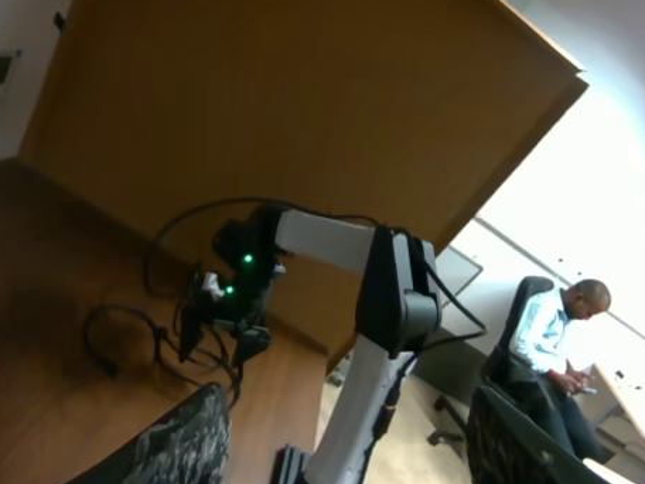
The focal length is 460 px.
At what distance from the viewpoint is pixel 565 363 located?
239.8 cm

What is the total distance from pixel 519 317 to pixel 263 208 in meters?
2.197

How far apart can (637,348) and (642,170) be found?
1065 mm

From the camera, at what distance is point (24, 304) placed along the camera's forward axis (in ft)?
2.410

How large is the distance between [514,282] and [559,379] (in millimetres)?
573

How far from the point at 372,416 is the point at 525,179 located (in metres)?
2.101

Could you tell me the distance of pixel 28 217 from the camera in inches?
35.21

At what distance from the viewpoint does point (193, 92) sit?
923mm

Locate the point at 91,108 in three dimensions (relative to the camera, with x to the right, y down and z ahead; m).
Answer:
(-0.466, -0.270, 0.965)

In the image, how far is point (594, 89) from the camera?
207.2 cm

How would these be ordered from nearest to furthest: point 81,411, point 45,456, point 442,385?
point 45,456 → point 81,411 → point 442,385

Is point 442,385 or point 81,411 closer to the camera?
point 81,411

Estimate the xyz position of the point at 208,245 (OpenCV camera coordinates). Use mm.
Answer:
(-251, 8, 1047)

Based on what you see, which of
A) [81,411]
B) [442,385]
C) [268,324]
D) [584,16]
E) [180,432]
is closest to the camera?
[180,432]

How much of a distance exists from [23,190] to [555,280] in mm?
2438

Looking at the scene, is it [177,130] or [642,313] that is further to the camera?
[642,313]

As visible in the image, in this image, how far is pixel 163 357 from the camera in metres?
0.802

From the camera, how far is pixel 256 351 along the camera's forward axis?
0.748 meters

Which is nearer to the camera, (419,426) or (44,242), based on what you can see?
(44,242)

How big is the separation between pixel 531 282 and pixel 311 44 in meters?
2.134

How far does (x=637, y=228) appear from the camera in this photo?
7.465 feet

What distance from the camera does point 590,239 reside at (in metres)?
2.346

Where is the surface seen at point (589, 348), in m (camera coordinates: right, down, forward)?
(1.568, 0.628, 2.566)
